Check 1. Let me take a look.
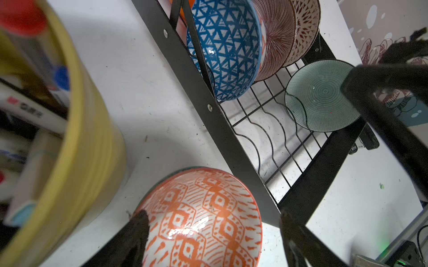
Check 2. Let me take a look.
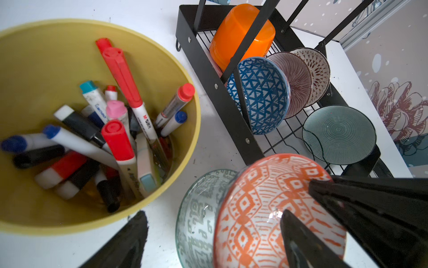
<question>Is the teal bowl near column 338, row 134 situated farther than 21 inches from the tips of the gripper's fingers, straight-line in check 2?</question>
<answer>Nope.</answer>
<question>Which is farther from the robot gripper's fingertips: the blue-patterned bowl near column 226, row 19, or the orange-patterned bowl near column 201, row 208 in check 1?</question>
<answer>blue-patterned bowl</answer>
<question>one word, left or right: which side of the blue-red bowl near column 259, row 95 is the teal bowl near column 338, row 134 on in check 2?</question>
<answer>right</answer>
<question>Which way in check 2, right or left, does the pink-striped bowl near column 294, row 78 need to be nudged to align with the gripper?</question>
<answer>left</answer>
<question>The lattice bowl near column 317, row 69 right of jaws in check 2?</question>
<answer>Yep.</answer>
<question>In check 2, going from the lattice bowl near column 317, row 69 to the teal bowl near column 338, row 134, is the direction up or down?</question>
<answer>down</answer>
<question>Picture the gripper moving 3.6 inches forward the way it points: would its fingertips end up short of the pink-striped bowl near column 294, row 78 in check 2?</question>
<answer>Yep.</answer>
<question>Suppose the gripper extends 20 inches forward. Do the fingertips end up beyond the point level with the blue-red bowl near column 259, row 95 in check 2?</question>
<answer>Yep.</answer>
